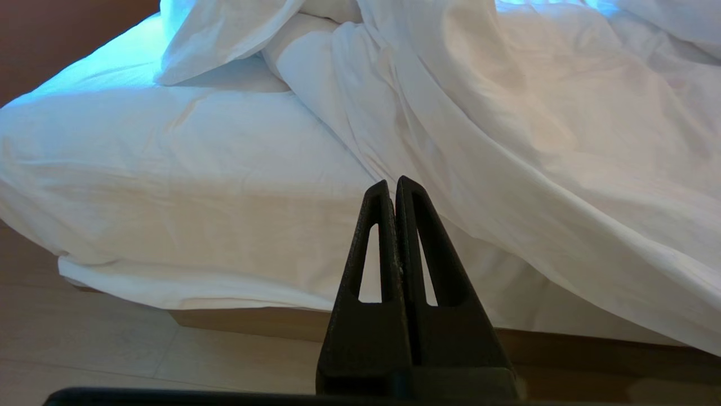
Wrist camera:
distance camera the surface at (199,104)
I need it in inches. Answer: 22.2
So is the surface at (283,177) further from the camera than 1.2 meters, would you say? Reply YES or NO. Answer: NO
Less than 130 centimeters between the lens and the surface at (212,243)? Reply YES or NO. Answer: YES
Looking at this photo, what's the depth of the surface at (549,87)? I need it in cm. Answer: 46.4
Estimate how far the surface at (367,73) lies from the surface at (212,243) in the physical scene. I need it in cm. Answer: 34.9
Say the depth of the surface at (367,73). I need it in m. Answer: 0.400
